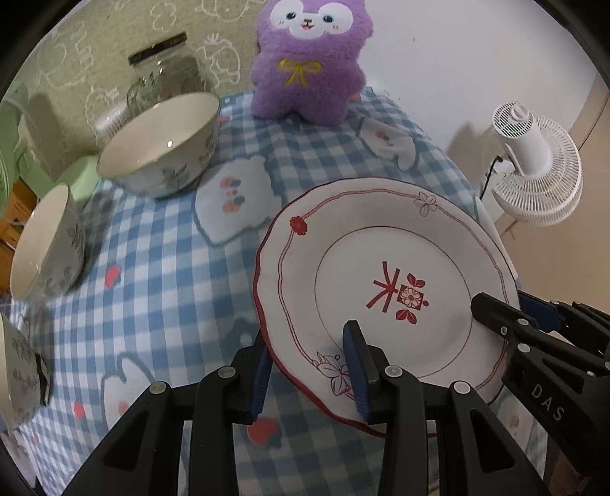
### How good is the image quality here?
The scene is evenly lit and fairly clear, though a little soft, with dark rounded corners from the lens.

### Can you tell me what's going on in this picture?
Black gripper fingers are around a white plate with red decoration above a table with a blue checked cloth, with bowls, a glass jar and a purple plush toy on it and a white fan nearby.

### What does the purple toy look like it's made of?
Soft, fuzzy plush fabric

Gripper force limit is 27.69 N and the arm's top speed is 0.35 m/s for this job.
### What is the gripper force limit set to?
27.69 N

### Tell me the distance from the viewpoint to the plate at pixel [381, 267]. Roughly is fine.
roughly 150 millimeters

